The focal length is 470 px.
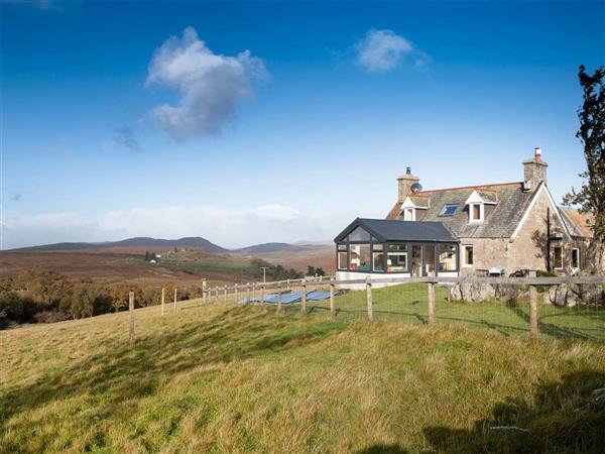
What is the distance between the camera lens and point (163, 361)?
492 inches

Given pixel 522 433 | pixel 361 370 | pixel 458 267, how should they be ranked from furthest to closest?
pixel 458 267
pixel 361 370
pixel 522 433

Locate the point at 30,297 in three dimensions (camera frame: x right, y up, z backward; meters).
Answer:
(-28.51, -7.35, -49.19)

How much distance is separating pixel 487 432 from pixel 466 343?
12.5 feet

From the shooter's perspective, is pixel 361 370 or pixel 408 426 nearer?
pixel 408 426

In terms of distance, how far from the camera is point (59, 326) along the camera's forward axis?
33.2m

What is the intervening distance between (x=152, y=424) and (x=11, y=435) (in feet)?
7.20

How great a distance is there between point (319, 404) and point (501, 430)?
2827mm

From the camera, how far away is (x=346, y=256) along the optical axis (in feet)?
105

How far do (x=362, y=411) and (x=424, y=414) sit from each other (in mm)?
935

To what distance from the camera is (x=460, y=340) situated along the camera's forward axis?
998 cm

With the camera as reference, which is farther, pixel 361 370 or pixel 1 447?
pixel 361 370

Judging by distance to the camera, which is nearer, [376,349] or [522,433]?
[522,433]

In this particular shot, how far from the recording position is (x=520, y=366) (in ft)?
26.1

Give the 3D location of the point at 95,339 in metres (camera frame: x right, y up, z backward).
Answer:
(-8.36, -4.53, -18.91)

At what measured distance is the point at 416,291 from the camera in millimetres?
24047

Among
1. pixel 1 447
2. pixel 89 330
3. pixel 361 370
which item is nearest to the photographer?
pixel 1 447

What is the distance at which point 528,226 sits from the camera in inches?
1163

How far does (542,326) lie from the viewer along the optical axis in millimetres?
12336

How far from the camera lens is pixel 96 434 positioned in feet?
23.7

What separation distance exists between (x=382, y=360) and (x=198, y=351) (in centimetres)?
584

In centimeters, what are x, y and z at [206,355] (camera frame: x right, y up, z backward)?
(-253, -338, -1232)

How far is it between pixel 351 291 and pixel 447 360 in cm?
2077
